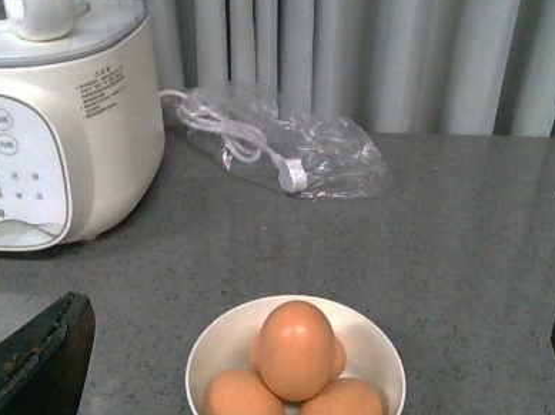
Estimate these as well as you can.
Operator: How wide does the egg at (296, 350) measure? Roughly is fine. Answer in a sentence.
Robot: To fit around the egg at (296, 350), the fingers should spread 0.05 m.
